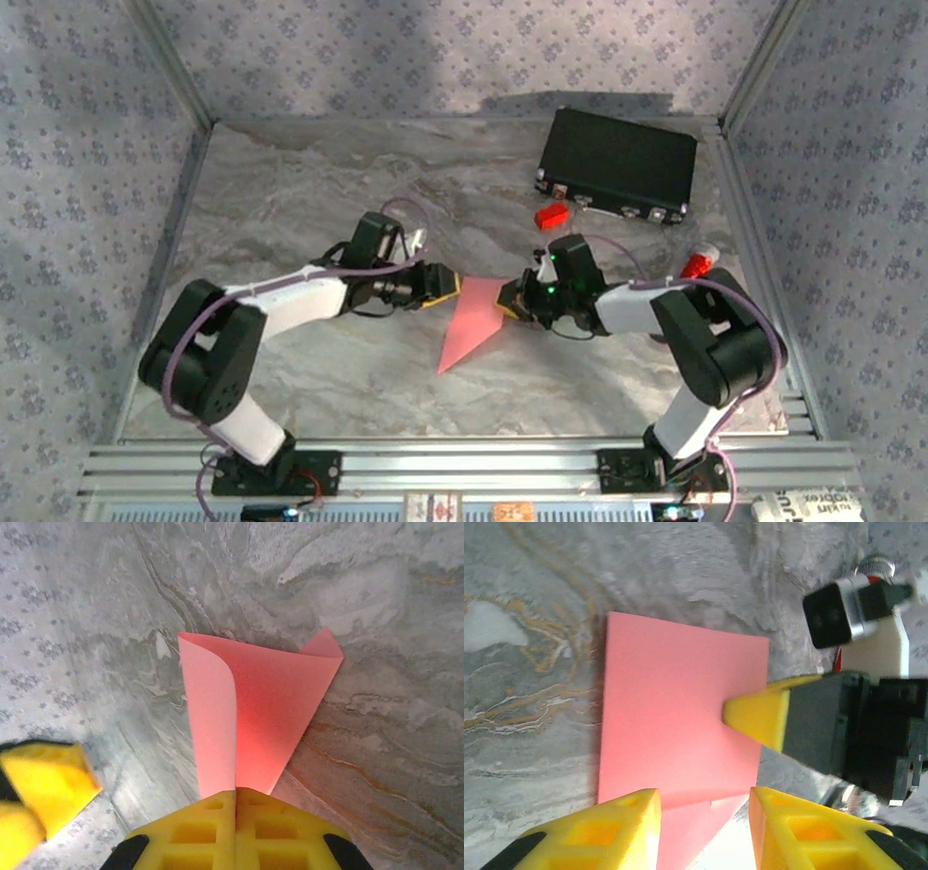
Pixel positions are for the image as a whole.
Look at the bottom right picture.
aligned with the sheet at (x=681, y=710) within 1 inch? yes
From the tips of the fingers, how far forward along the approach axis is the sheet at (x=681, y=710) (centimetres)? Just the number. 7.1
